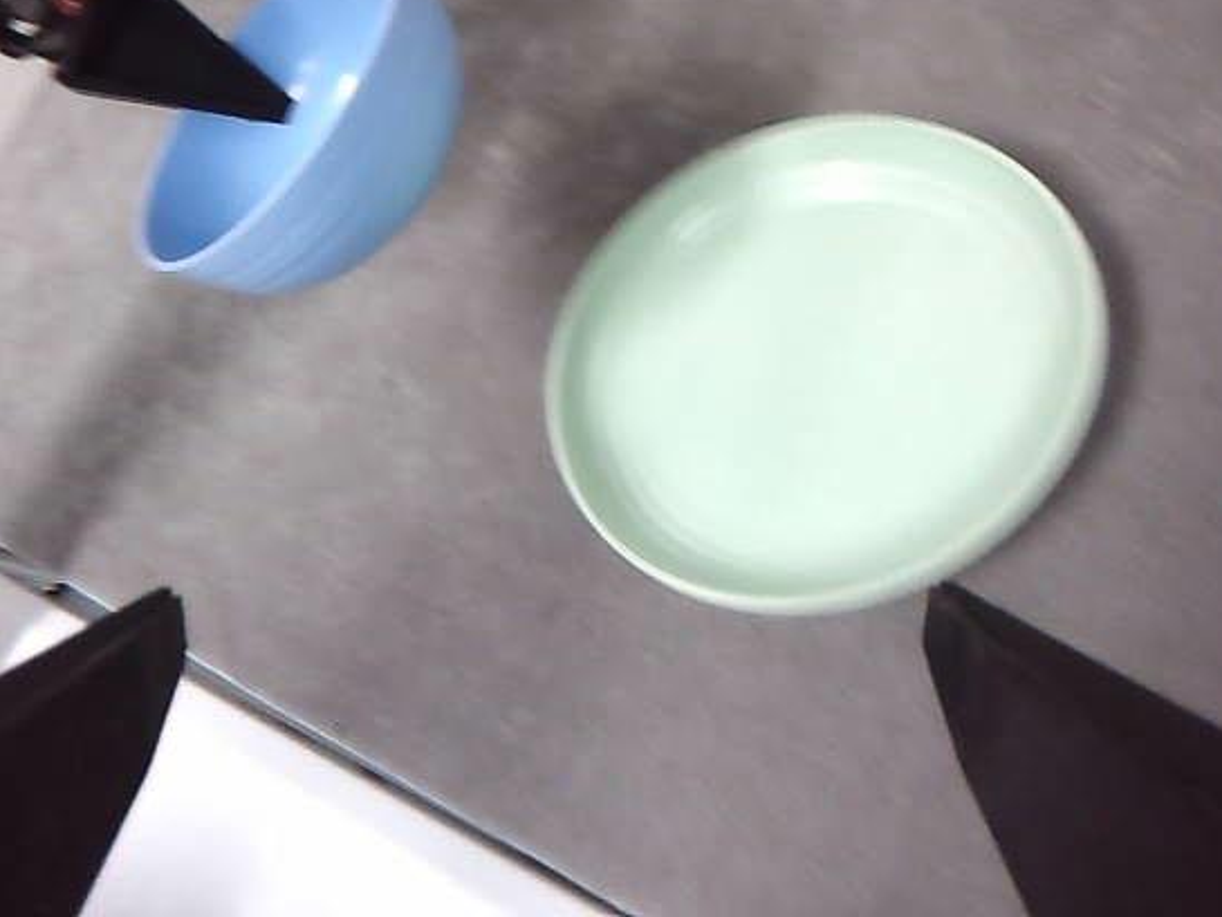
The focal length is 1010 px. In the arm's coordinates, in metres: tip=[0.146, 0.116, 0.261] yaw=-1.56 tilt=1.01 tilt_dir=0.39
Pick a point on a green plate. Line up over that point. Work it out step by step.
Green plate: at (828, 362)
Going straight down, the gripper lands at: (958, 834)
Gap right in the image ≈ -0.014 m
Gap up in the image ≈ 0.164 m
Image right, in the arm's axes = (cos(yaw), sin(yaw)) = (cos(-1.56), sin(-1.56)) = (0.011, -1.000)
Image up, in the arm's axes = (-sin(yaw), cos(yaw)) = (1.000, 0.011)
Move = gap right · image right + gap up · image up = -0.014 · (0.011, -1.000) + 0.164 · (1.000, 0.011) = (0.164, 0.016) m
Goal = tip + move = (0.146, 0.116) + (0.164, 0.016) = (0.310, 0.132) m
Length of the move = √(0.164² + 0.016²) = 0.165 m
Lined up before moving (within 0.02 m)? 0.165 ≥ 0.02, so no
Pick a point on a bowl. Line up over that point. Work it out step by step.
Bowl: at (323, 171)
Going straight down, the gripper lands at: (958, 834)
Gap right in the image ≈ -0.115 m
Gap up in the image ≈ 0.169 m
Image right, in the arm's axes = (cos(yaw), sin(yaw)) = (cos(-1.56), sin(-1.56)) = (0.011, -1.000)
Image up, in the arm's axes = (-sin(yaw), cos(yaw)) = (1.000, 0.011)
Move = gap right · image right + gap up · image up = -0.115 · (0.011, -1.000) + 0.169 · (1.000, 0.011) = (0.168, 0.117) m
Goal = tip + move = (0.146, 0.116) + (0.168, 0.117) = (0.314, 0.233) m
Length of the move = √(0.168² + 0.117²) = 0.205 m
Lined up before moving (within 0.02 m)? 0.205 ≥ 0.02, so no
